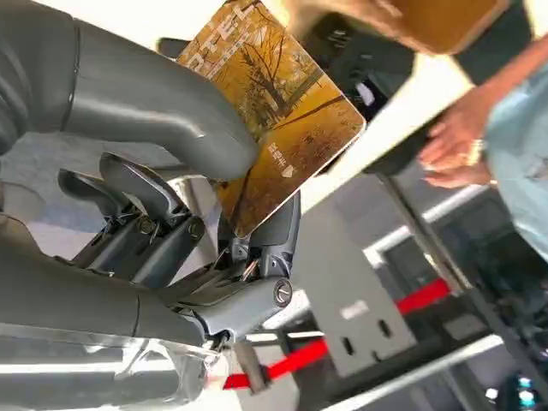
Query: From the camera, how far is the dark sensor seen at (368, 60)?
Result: It's about 0.316m away.
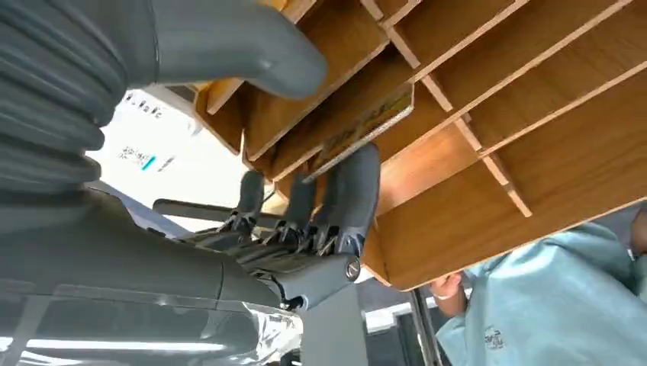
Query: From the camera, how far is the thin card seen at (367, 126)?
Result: It's about 0.157m away.
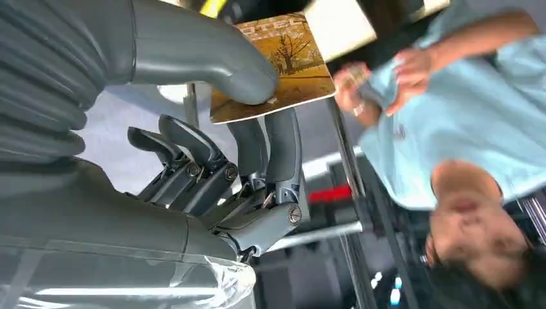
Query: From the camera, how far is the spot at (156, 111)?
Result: It's about 1.951m away.
